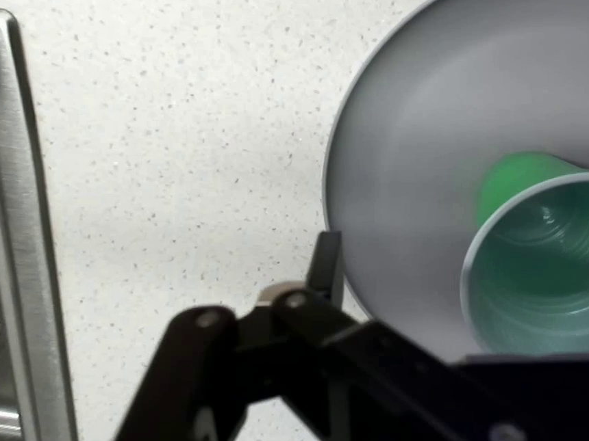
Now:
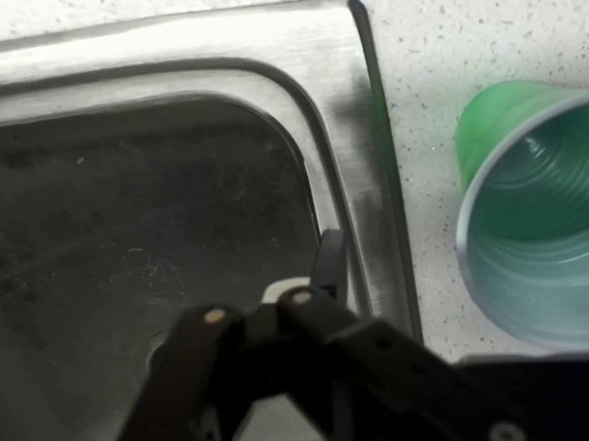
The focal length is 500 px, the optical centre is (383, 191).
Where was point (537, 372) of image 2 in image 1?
on the gripper
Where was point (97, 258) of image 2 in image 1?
out of view
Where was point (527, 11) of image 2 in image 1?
[142, 54]
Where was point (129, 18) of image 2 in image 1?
out of view
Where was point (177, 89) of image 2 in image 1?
out of view
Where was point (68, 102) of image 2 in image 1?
out of view
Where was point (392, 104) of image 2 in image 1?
[39, 103]
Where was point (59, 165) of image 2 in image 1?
out of view
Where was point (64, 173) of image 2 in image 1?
out of view
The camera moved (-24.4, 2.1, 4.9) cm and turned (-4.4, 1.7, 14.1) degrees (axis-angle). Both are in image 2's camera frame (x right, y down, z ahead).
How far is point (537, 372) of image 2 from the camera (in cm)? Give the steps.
In image 1: it moves with the camera, so can't triangulate
Depth ≈ 9.1 cm
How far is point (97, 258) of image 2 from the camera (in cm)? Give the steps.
In image 1: out of view, so can't triangulate
Depth ≈ 43.8 cm
